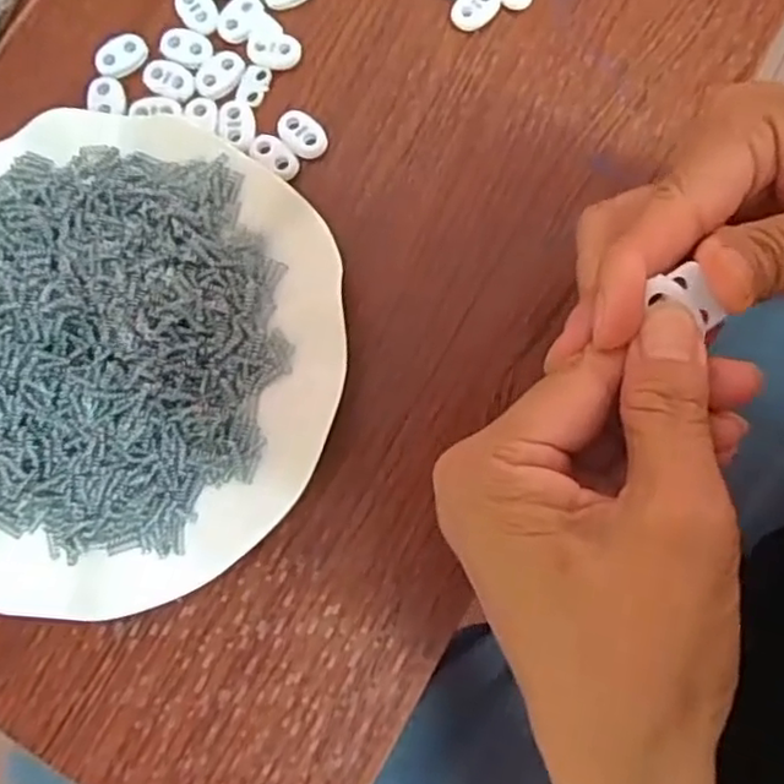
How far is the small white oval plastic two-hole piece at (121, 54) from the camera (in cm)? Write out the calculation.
Edges: (94, 56), (148, 56)
Real span ≈ 2.3 cm
Apparent span = 148 - 94 = 54 px
Focal length ≈ 770 px
Depth = focal length × real span / apparent span = 770 × 2.3 / 54 = 32.8 cm
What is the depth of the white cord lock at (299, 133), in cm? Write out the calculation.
Edges: (282, 115), (322, 155)
Real span ≈ 2.3 cm
Apparent span = √((322 - 282)² + (155 - 115)²) = 57 px
Depth = focal length × real span / apparent span = 770 × 2.3 / 57 = 31.1 cm
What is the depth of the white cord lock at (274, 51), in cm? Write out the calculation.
Edges: (246, 50), (301, 50)
Real span ≈ 2.3 cm
Apparent span = 301 - 246 = 55 px
Depth = focal length × real span / apparent span = 770 × 2.3 / 55 = 32.2 cm
